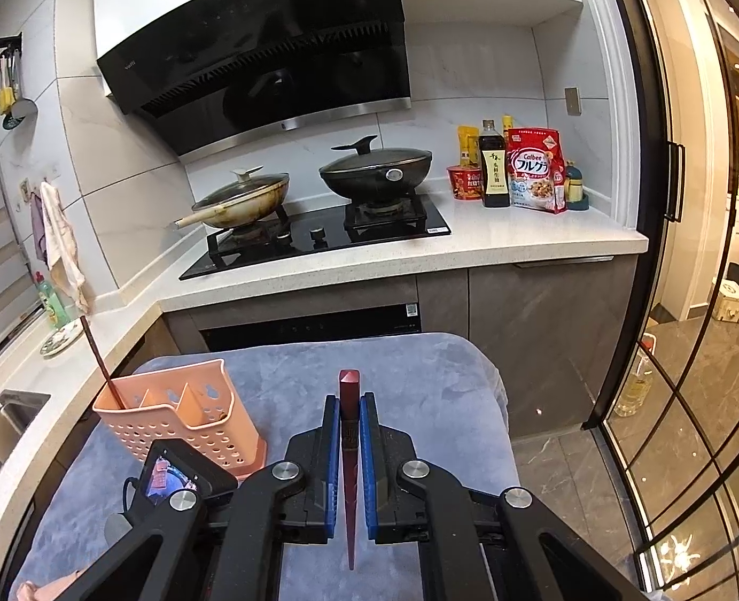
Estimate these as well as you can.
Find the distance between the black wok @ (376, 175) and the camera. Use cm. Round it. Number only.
77
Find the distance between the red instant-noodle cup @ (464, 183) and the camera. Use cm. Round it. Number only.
100
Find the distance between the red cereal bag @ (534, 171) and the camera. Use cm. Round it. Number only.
84
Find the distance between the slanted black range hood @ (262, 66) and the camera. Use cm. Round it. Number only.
79
